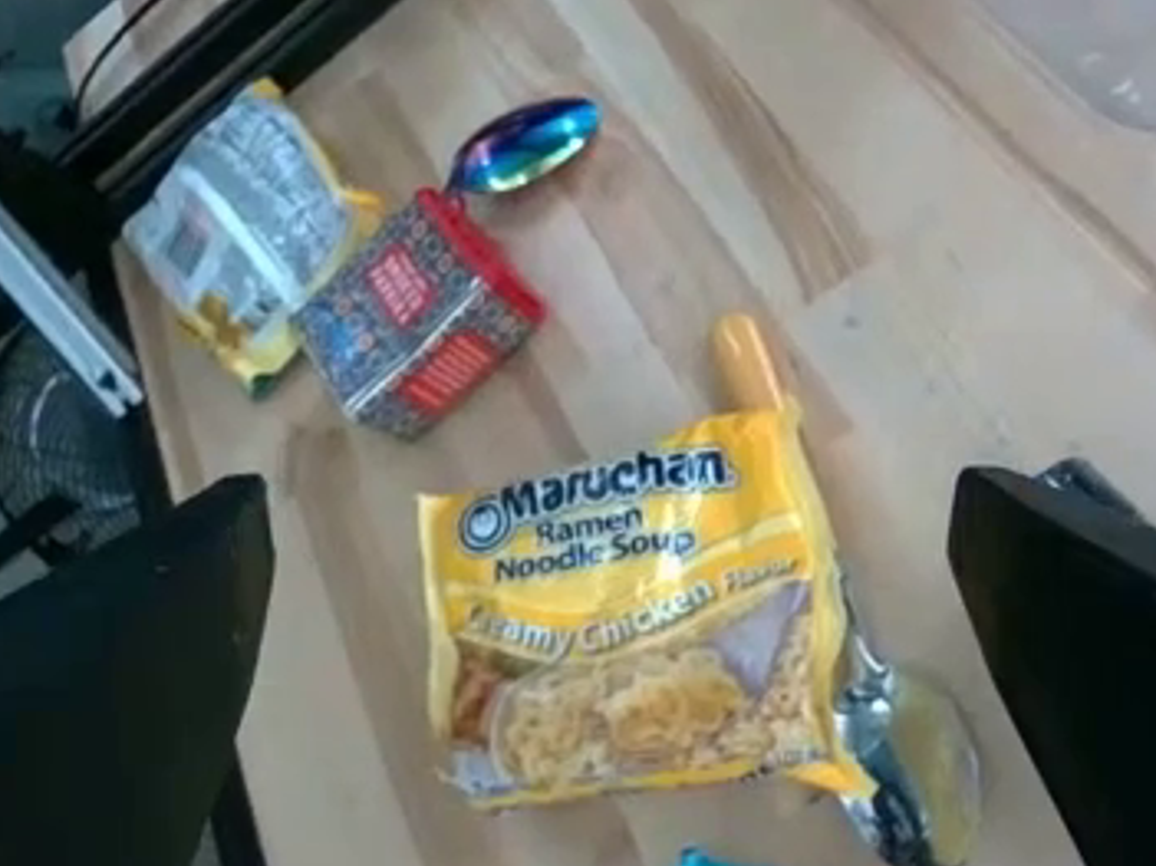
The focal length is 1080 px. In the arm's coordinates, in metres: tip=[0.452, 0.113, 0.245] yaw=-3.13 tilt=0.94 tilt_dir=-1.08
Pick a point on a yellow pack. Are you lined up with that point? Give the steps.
Yellow pack: at (633, 607)
Where the gripper would land if lowered straight down: (1046, 735)
Offset right in the picture: about -0.106 m
Offset up in the picture: about 0.040 m
Picture right, in the arm's axes = (cos(yaw), sin(yaw)) = (cos(-3.13), sin(-3.13)) = (-1.000, -0.012)
Picture up, in the arm's axes = (-sin(yaw), cos(yaw)) = (0.012, -1.000)
Move = offset right * picture right + offset up * picture up = -0.106 * (-1.000, -0.012) + 0.040 * (0.012, -1.000) = (0.106, -0.039) m
Goal = tip + move = (0.452, 0.113) + (0.106, -0.039) = (0.558, 0.074) m
Distance to move = sqrt(0.106^2 + (-0.039)^2) = 0.113 m
Lined up (within 0.02 m)? 0.113 >= 0.02, so no
